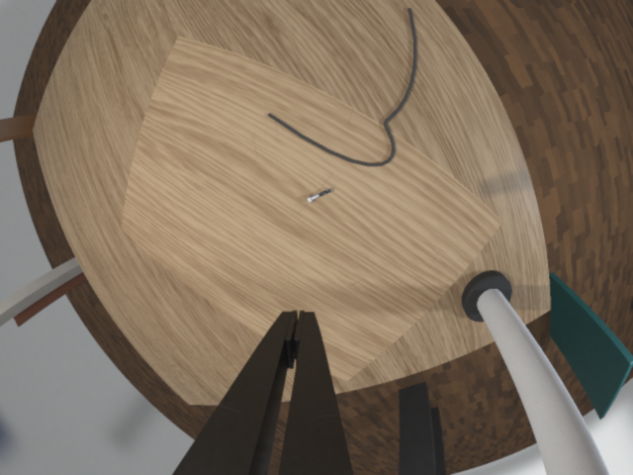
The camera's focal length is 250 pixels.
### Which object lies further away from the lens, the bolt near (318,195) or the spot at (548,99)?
spot at (548,99)

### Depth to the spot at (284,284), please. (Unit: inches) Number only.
16.0

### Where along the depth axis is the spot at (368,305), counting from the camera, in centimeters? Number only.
38.8

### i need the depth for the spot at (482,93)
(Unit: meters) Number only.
0.245

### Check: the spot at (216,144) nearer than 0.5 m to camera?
yes

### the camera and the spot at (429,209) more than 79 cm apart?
no

